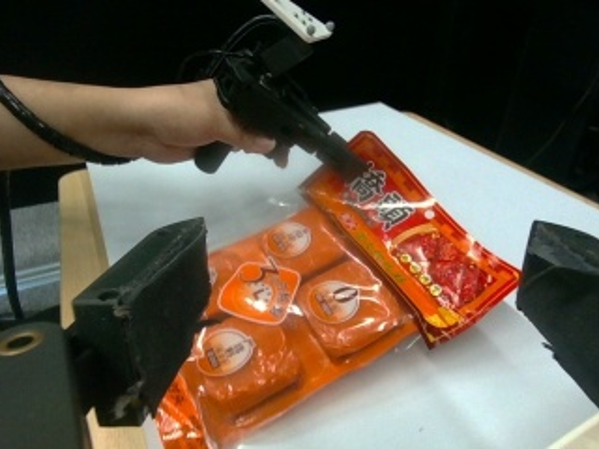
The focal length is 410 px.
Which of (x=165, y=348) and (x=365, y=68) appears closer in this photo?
(x=165, y=348)

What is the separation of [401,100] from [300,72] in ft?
1.56

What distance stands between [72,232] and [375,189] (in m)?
0.32

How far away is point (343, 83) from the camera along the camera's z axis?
1473mm

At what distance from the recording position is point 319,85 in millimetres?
1444

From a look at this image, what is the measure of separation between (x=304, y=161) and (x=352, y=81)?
1052 millimetres

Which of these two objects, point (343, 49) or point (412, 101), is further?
point (412, 101)

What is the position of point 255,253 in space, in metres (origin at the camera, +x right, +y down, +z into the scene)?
(-0.035, 0.023, 0.332)

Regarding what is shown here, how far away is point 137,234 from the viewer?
41.6cm

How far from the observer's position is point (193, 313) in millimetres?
90

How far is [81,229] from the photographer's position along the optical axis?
0.44 metres

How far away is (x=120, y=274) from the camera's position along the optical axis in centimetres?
7.3

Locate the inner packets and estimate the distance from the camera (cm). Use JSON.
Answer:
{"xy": [339, 302], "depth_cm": 29.2}

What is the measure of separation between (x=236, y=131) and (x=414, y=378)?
230 millimetres

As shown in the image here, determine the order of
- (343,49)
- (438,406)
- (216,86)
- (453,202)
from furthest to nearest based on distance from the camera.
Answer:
1. (343,49)
2. (453,202)
3. (216,86)
4. (438,406)

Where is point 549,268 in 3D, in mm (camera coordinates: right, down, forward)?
(53, 9, 84)

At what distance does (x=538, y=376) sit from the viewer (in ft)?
0.89

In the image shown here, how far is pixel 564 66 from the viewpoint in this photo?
1.31m
